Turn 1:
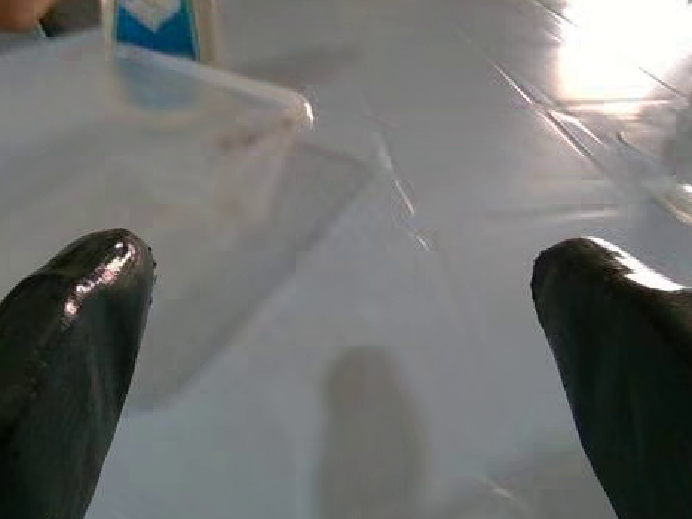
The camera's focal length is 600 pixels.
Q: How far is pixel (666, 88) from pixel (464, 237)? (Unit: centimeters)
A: 27.9
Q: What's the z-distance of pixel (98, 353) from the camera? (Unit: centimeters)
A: 7.8
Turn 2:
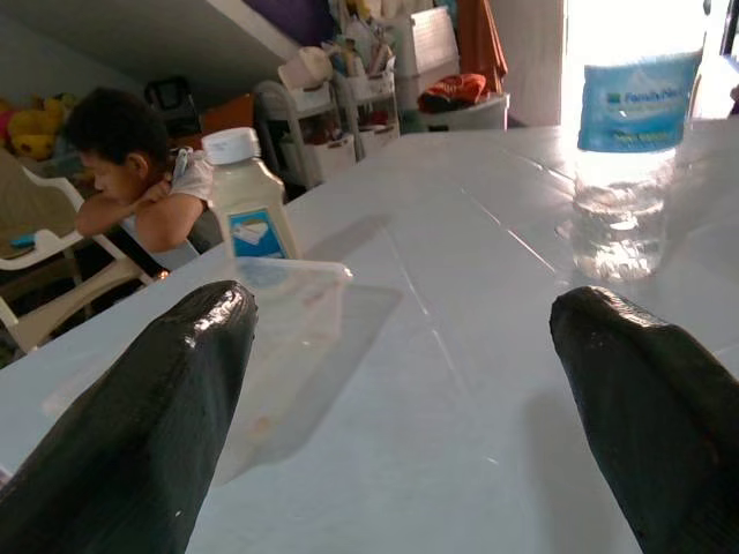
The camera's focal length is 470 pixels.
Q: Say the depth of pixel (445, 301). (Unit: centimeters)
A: 33.0
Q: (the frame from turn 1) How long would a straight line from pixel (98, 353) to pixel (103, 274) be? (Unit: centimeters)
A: 1.1
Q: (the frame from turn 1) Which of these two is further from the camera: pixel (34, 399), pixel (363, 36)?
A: pixel (363, 36)
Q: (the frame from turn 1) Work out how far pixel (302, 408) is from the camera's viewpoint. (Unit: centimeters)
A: 17.2
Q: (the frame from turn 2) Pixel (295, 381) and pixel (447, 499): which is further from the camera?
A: pixel (295, 381)
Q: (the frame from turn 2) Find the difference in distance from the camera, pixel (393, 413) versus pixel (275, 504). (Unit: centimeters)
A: 3.7
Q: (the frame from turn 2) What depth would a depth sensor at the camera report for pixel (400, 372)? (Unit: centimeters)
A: 27.2
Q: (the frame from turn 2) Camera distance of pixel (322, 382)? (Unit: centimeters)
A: 27.5
